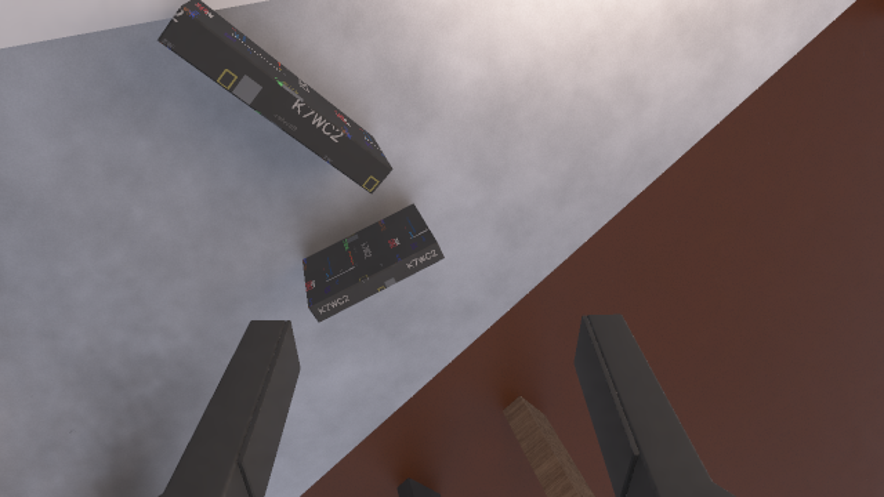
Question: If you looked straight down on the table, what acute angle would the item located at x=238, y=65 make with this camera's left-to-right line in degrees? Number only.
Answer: 43

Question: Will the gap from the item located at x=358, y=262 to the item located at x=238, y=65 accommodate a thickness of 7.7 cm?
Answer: no

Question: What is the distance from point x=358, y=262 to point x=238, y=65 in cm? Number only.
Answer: 12.1

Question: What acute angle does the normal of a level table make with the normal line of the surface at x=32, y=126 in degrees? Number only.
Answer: 0

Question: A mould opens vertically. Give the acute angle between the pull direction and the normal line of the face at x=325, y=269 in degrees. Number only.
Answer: 90

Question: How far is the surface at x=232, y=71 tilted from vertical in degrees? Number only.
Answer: 90

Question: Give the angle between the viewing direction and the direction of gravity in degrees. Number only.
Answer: 33

